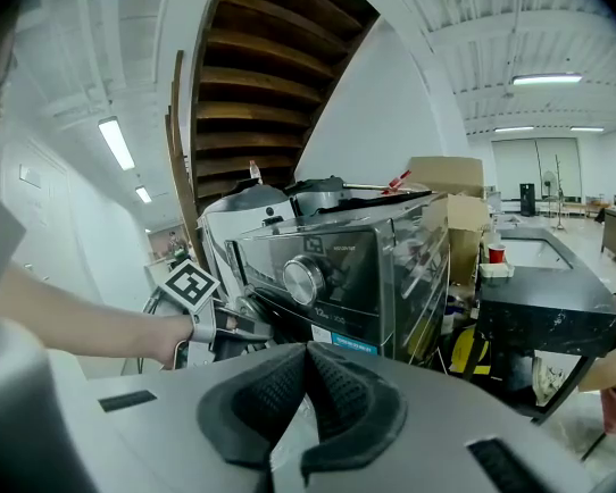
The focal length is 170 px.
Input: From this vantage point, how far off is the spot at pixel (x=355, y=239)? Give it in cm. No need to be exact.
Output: ~16 cm.
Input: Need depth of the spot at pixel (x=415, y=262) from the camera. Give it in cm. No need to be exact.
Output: ~22 cm.
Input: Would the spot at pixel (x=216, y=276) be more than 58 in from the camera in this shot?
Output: No.
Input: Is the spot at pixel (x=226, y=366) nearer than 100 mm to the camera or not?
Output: Yes.
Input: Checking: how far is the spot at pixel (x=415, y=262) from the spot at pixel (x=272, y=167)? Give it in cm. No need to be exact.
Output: ~203 cm.
